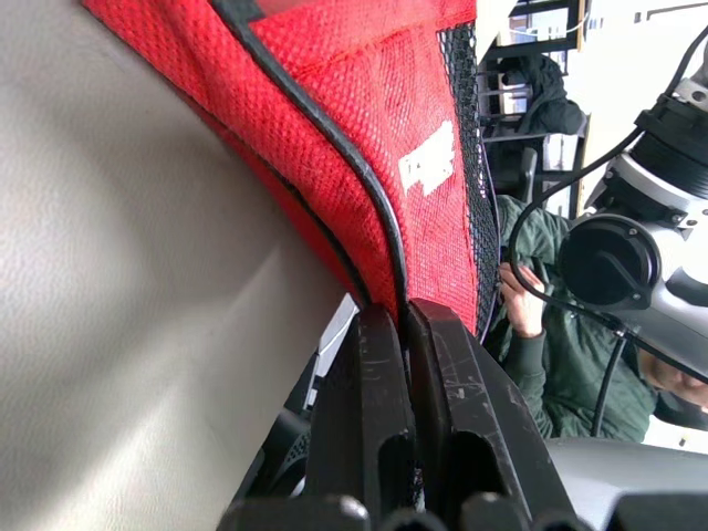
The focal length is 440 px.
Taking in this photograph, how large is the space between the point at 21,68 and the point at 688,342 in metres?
0.32

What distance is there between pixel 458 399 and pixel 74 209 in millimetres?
70

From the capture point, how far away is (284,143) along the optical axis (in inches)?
3.09

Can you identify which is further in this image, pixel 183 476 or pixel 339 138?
pixel 183 476

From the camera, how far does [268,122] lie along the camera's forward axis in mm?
76

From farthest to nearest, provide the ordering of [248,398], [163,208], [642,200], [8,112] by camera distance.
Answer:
[642,200]
[248,398]
[163,208]
[8,112]

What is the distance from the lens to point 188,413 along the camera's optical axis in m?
0.10

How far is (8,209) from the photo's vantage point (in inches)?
2.57

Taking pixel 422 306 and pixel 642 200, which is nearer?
pixel 422 306

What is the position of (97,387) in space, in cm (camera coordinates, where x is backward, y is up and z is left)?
(-8.2, -2.3, 4.9)

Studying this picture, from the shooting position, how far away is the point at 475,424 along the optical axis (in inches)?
2.39

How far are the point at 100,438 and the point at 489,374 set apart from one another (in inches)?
2.94

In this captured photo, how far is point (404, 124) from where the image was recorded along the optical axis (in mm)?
101

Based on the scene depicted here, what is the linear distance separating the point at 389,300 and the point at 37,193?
0.07 metres

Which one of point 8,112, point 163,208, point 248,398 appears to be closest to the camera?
point 8,112

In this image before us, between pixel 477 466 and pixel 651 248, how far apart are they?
241mm

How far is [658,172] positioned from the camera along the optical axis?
0.25 metres

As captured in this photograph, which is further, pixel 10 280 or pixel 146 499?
pixel 146 499

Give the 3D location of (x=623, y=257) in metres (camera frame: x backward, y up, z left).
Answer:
(-0.253, 0.007, -0.157)

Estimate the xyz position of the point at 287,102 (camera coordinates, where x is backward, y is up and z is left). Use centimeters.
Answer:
(-7.4, 2.8, 1.1)

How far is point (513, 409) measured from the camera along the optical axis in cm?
6.5

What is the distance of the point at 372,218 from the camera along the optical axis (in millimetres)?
83

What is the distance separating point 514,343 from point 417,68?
891 mm
